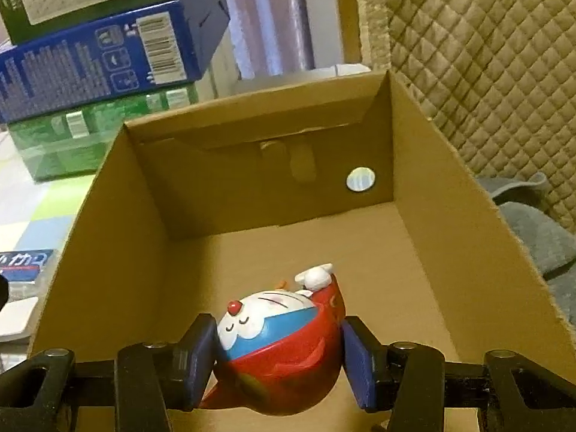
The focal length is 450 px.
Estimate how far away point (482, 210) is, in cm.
19.8
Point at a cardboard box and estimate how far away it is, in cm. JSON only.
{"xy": [208, 202], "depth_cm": 37.8}
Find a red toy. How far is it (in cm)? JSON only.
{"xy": [281, 340], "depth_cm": 12.0}
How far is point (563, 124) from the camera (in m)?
0.61
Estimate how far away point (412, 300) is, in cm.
31.4
